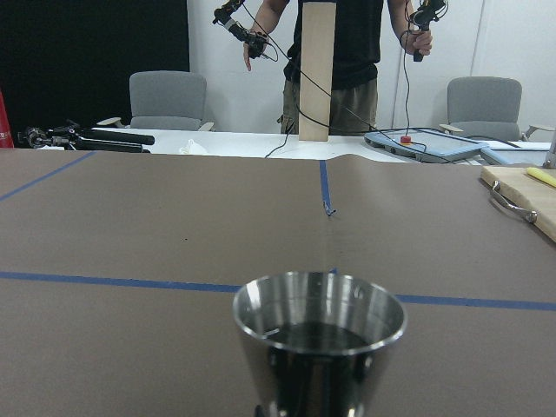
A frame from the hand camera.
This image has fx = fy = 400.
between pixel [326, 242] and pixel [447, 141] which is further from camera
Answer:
pixel [447, 141]
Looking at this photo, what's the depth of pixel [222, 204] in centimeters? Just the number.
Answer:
49.8
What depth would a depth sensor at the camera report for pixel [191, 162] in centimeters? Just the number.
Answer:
66.7
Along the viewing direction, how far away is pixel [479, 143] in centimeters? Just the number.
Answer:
111.4
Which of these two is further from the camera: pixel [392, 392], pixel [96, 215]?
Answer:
pixel [96, 215]
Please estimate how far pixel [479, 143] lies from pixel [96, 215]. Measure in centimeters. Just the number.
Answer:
102.3
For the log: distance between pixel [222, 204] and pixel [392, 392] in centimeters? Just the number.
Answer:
31.7
